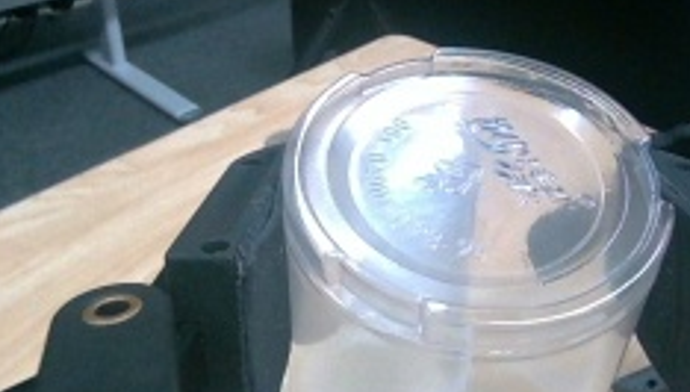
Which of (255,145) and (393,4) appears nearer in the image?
(255,145)

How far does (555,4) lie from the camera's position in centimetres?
106.8

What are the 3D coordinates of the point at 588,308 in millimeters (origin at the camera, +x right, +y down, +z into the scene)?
(29, 13, 73)

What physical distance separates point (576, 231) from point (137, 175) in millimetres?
457

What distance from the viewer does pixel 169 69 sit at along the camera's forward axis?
1.925 m

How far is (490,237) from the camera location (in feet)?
0.266

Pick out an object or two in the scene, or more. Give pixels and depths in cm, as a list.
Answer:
- cup (461, 263): 7.8 cm

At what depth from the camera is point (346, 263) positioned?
7.7 cm

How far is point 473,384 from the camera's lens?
0.078 meters

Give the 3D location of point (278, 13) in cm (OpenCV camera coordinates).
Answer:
(-23.1, -65.3, 229.2)

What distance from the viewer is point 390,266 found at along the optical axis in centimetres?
7.7

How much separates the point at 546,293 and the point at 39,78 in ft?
6.582

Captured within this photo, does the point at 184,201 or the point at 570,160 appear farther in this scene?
the point at 184,201

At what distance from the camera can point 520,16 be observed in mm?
1132

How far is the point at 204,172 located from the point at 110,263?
11.0 centimetres

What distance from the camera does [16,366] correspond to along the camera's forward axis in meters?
0.358

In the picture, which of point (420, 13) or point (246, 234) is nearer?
point (246, 234)
